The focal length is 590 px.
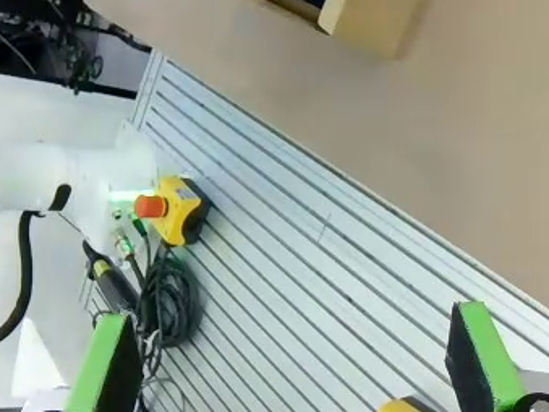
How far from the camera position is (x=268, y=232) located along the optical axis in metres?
0.794

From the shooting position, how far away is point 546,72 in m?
0.383

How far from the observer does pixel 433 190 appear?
455 millimetres

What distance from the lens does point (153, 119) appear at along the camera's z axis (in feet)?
3.292

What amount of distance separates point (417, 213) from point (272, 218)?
342 millimetres

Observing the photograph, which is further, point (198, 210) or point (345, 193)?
point (198, 210)

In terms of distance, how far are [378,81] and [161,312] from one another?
58.0 centimetres

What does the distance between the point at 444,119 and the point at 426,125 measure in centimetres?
1.8

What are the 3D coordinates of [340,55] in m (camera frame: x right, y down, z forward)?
(0.061, -0.138, 0.527)

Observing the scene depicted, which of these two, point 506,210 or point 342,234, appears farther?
point 342,234

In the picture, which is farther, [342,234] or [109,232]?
[109,232]

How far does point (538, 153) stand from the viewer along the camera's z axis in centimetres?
38.9

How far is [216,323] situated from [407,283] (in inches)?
13.70

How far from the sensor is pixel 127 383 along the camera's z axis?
13.0 centimetres

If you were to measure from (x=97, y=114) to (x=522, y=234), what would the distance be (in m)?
1.055

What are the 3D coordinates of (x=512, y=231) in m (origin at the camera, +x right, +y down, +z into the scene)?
(0.172, 0.020, 0.403)

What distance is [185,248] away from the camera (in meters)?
0.927

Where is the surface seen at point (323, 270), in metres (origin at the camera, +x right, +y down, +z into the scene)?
(0.059, 0.079, 0.718)

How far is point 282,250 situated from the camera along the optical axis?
2.535ft

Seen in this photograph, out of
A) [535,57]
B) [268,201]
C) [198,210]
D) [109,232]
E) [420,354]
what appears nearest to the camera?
[535,57]

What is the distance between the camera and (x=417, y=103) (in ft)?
1.530

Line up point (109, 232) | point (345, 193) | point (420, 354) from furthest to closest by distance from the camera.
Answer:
1. point (109, 232)
2. point (345, 193)
3. point (420, 354)

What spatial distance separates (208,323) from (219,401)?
0.122m
